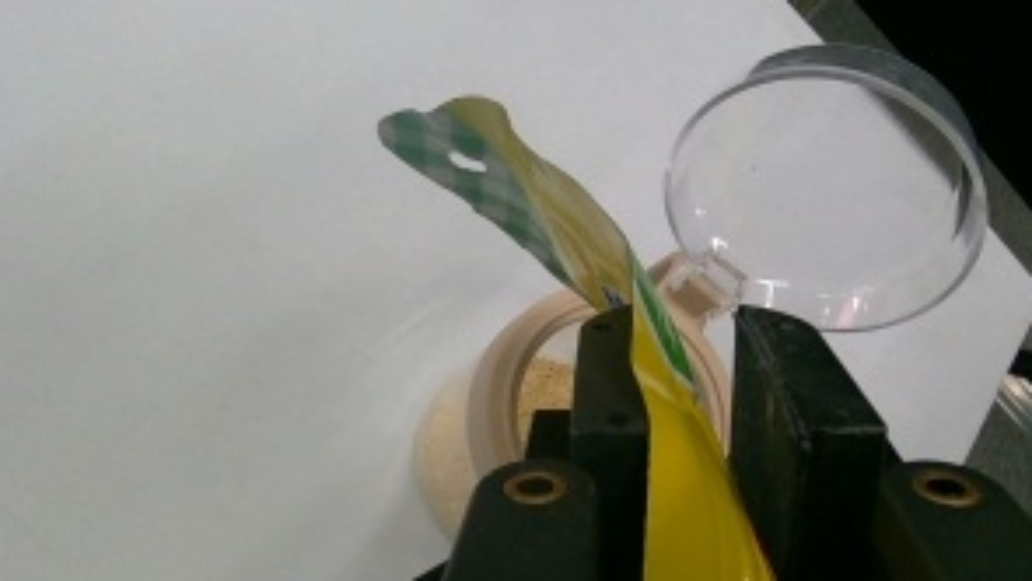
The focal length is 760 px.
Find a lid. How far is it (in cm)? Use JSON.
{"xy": [823, 169], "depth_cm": 19.2}
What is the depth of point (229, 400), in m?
0.255
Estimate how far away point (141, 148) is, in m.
0.261
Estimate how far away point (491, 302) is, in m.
0.304
